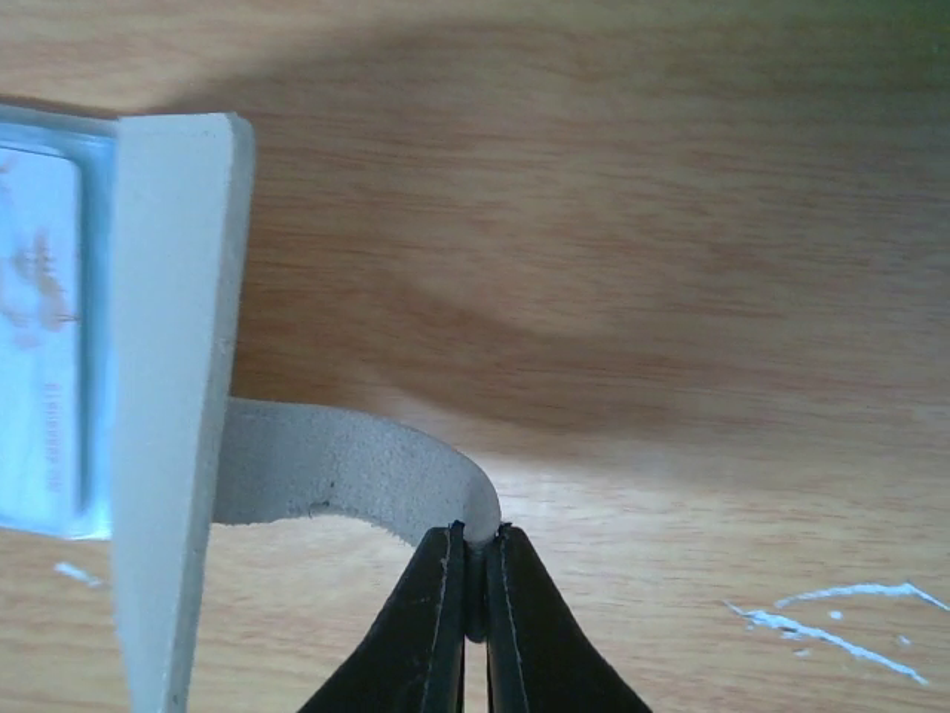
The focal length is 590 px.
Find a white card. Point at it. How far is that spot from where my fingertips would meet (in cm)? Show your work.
Where the fingertips would meet: pixel (474, 559), depth ≈ 9.5 cm
White card: pixel (40, 208), depth ≈ 12.3 cm
Ahead = object depth − fingertip depth = 12.3 − 9.5 = 2.8 cm
Right of the fingertips ≈ -9.2 cm
Down from the fingertips ≈ -6.4 cm
Total distance = √(ahead² + right² + down²) = √(2.8² + (-9.2)² + (-6.4)²) = 11.6 cm
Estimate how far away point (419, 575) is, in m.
0.075
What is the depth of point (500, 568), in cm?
7.8
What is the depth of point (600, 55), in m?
0.117
